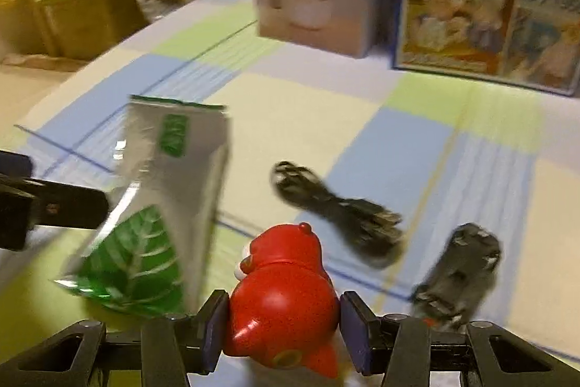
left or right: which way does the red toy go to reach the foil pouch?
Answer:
Left.
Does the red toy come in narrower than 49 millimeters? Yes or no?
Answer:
Yes.
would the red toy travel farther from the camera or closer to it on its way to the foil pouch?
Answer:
Farther.
